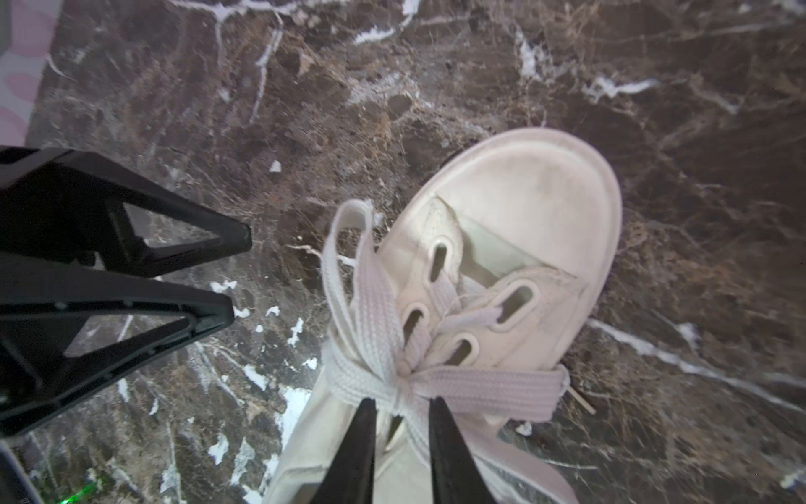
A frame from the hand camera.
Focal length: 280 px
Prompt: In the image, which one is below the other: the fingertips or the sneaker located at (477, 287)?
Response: The fingertips.

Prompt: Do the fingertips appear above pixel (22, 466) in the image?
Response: Yes.

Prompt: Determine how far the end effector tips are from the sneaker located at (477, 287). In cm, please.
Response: 5.7 cm.

